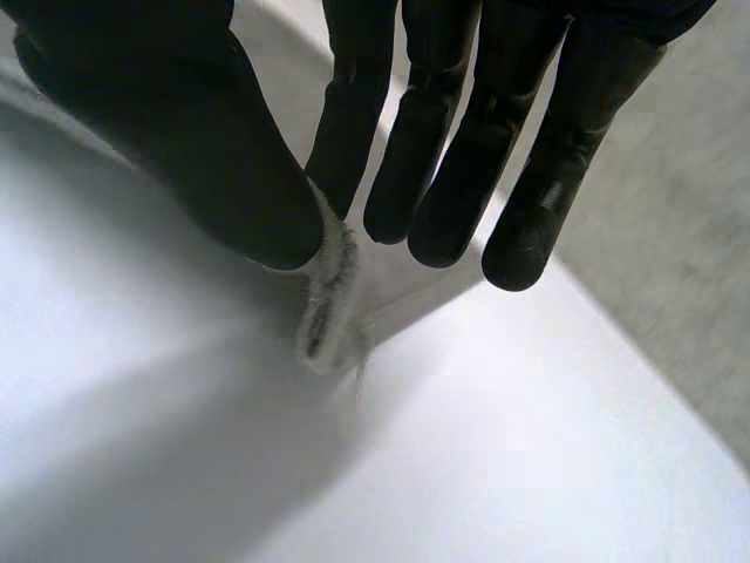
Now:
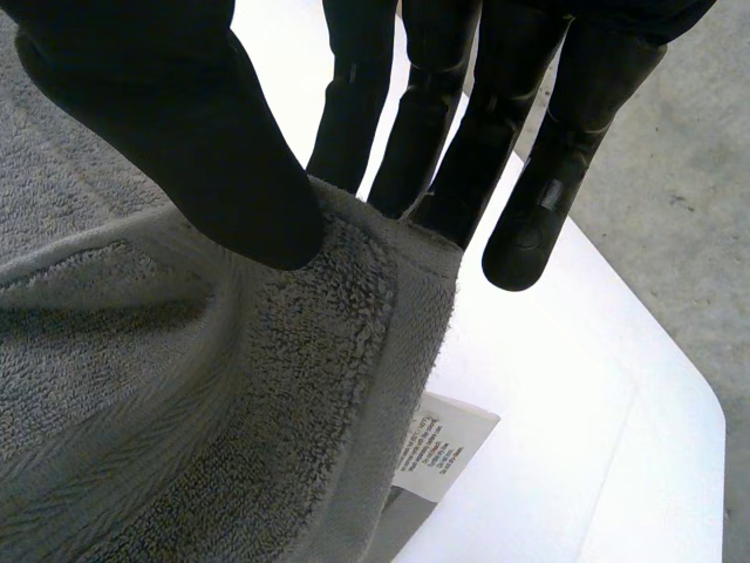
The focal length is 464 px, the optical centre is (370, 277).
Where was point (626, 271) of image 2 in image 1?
[641, 342]
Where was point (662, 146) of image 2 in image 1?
[671, 219]
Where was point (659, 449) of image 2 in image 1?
[707, 546]
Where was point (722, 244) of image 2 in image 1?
[739, 316]
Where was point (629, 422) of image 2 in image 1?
[673, 516]
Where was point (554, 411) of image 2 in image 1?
[600, 511]
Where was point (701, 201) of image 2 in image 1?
[714, 273]
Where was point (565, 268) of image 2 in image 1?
[585, 343]
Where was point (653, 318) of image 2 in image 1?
[672, 391]
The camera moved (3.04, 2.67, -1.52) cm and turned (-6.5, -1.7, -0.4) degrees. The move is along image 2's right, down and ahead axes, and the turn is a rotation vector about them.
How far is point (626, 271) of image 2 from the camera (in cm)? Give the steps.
In image 1: (641, 342)
Lens distortion: small
Without the rotation = (641, 342) rotated by (6.5, 1.7, 0.4) degrees = (657, 292)
Disparity in x = 657 - 626 = 31 px
Pixels from centre = 657 - 370 = 287 px
Depth = (focal length * move right - pixels from centre * move ahead) / disparity = (464 * 3.04 - 287 * (-1.52)) / 31 = (1410.56 - (-436.24)) / 31 = 1846.8 / 31 = 59.6 cm
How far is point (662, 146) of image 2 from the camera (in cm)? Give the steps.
In image 1: (671, 219)
Lens distortion: small
Without the rotation = (671, 219) rotated by (6.5, 1.7, 0.4) degrees = (698, 165)
Disparity in x = 698 - 662 = 36 px
Pixels from centre = 698 - 370 = 328 px
Depth = (focal length * move right - pixels from centre * move ahead) / disparity = (464 * 3.04 - 328 * (-1.52)) / 36 = (1410.56 - (-498.56)) / 36 = 1909.12 / 36 = 53.0 cm
